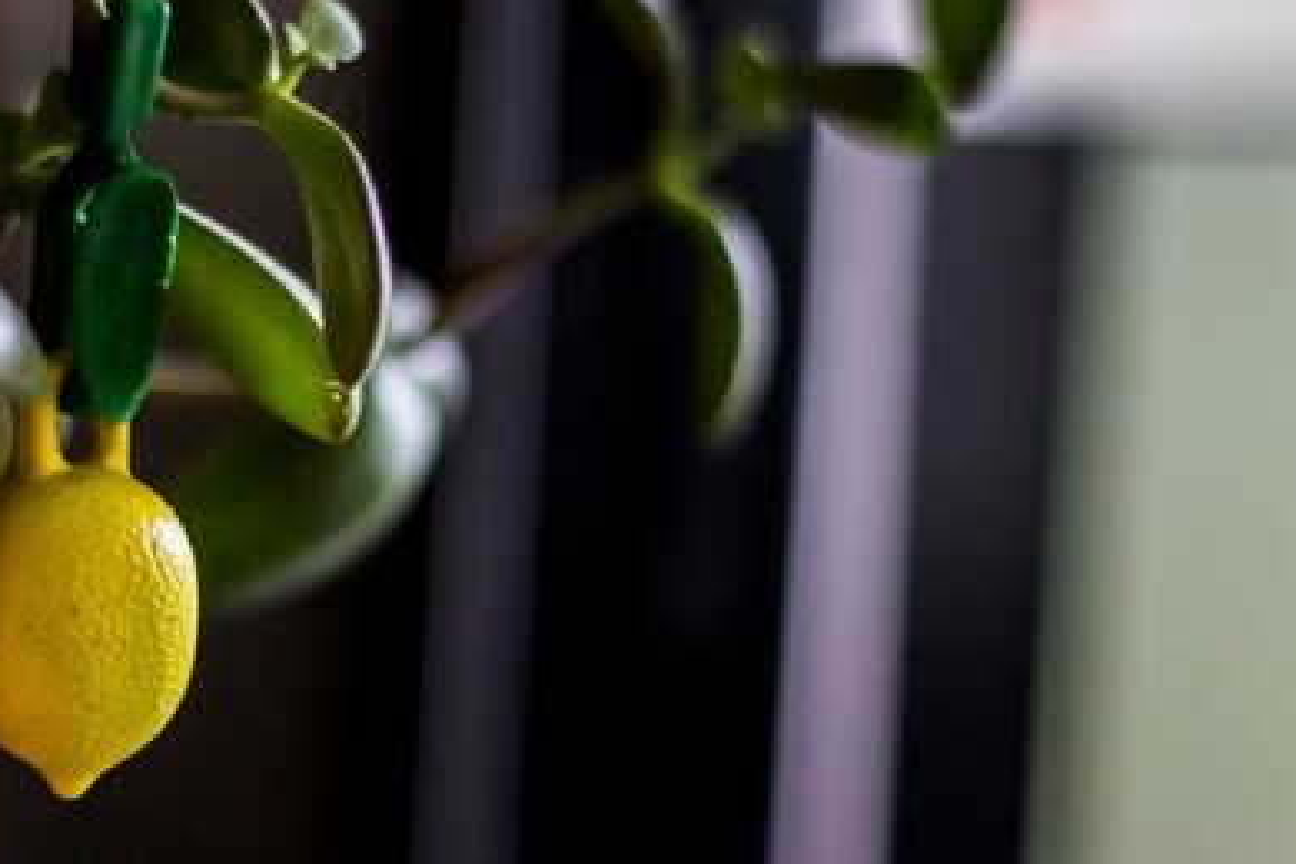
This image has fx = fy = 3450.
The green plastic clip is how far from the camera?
29.9 centimeters, roughly.

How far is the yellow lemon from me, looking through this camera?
That's 30.1 centimeters.

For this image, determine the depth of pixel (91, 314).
Roughly 30.3 centimeters.

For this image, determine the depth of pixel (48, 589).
Somewhere near 30.2 centimeters.

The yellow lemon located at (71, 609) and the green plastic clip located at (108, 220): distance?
Roughly 3.4 centimeters in a straight line.

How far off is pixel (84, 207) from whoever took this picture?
Roughly 30.2 centimeters from the viewpoint.

